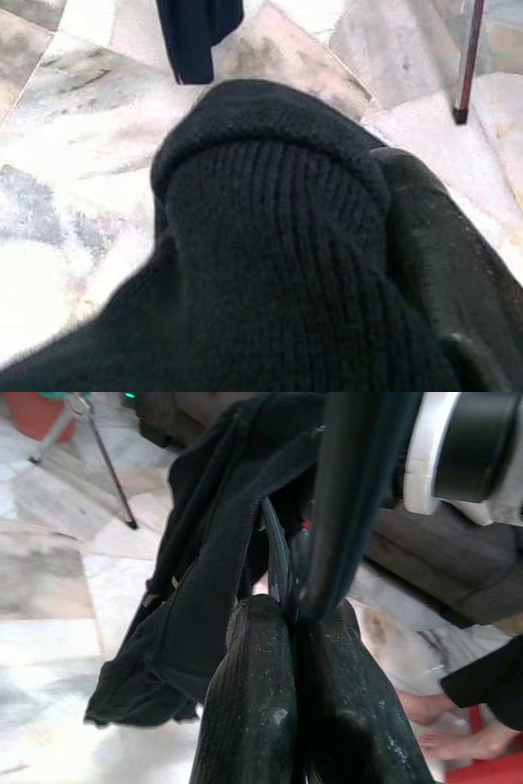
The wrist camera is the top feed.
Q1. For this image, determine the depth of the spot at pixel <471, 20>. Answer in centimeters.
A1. ~90.1 centimeters

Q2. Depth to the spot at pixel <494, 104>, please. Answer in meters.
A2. ~1.035 meters

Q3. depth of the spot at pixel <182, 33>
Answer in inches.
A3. ~30.9 inches

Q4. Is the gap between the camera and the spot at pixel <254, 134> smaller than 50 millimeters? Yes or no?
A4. no

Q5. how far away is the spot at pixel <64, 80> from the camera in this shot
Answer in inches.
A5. ~39.9 inches

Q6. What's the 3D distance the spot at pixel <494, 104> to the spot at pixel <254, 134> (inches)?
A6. ~43.4 inches

